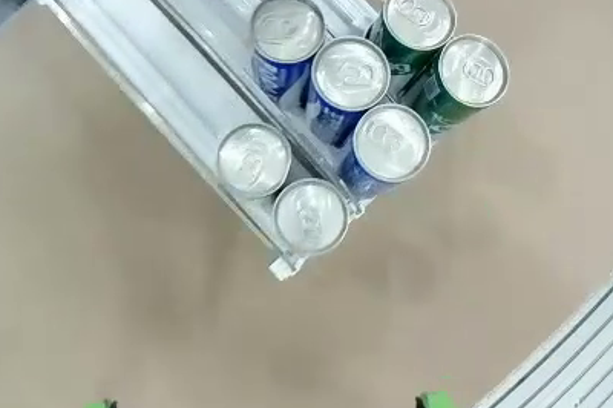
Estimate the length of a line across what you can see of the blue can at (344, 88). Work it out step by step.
True size ≈ 4.6 cm
Opposite edges: (314, 63), (367, 108)
Size in pixels = sqrt((367 - 314)^2 + (108 - 63)^2) = 70 px
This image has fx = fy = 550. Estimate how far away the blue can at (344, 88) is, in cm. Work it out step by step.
Distance = focal length * true size / size in pixels = 550 * 4.6 / 70 = 36.1 cm
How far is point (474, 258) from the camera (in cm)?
49.4
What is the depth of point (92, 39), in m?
0.49
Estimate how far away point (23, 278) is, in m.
0.50
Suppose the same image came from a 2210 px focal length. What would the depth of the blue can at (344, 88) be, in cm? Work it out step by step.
Distance = focal length * true size / size in pixels = 2210 * 4.6 / 70 = 145.2 cm
